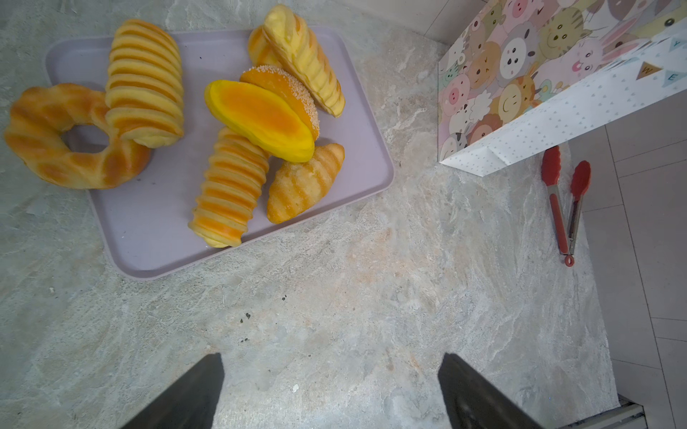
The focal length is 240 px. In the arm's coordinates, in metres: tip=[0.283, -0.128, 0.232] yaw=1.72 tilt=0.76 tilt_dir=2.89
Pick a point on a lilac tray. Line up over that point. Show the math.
Lilac tray: at (141, 210)
Spot straight below the gripper: (268, 312)
Gap right in the picture ≈ -0.144 m
Gap up in the picture ≈ 0.110 m
Picture right, in the arm's axes = (cos(yaw), sin(yaw)) = (cos(1.72), sin(1.72)) = (-0.149, 0.989)
Picture up, in the arm's axes = (-sin(yaw), cos(yaw)) = (-0.989, -0.149)
Move = gap right × picture right + gap up × picture up = -0.144 × (-0.149, 0.989) + 0.110 × (-0.989, -0.149) = (-0.087, -0.159) m
Goal = tip + move = (0.283, -0.128) + (-0.087, -0.159) = (0.196, -0.287) m
Length of the move = √((-0.087)² + (-0.159)²) = 0.181 m
Lined up before moving (within 0.02 m)? 0.181 ≥ 0.02, so no
